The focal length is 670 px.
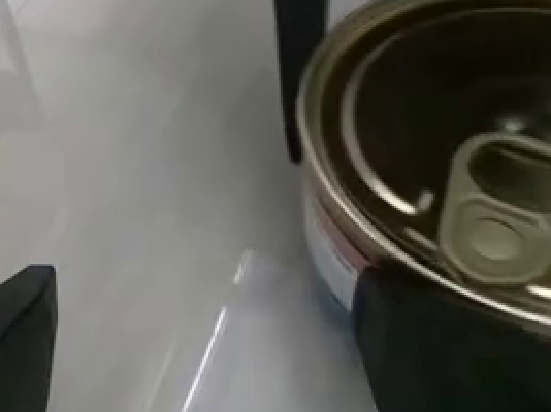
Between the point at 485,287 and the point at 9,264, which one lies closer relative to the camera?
the point at 485,287

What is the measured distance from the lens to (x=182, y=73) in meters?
0.197

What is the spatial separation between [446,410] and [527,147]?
5.8cm

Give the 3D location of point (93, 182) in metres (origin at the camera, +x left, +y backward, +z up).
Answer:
(0.048, -0.171, 0.006)

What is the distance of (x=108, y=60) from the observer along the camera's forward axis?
0.654ft

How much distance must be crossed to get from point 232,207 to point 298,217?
16 millimetres

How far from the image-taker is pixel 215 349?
0.146 m

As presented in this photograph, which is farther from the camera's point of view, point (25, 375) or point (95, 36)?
point (95, 36)

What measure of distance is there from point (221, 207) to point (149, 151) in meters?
0.027

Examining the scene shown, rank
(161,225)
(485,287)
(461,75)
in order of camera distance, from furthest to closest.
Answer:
(161,225)
(461,75)
(485,287)

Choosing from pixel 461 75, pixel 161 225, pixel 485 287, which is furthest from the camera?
pixel 161 225

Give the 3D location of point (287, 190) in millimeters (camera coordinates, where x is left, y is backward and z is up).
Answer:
(-2, -173, 4)

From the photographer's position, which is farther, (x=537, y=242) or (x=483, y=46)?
(x=483, y=46)

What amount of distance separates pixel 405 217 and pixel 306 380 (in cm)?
4.6

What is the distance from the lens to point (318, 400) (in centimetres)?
14.1

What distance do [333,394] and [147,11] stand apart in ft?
0.446

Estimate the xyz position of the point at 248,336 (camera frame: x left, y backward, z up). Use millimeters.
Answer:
(7, -148, -28)

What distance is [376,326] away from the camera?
103 millimetres

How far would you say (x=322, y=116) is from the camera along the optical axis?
0.415 feet

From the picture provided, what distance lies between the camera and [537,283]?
109mm

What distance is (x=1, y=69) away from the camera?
19.6 centimetres

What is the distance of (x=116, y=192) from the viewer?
0.558 ft

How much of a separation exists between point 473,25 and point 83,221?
0.098 metres
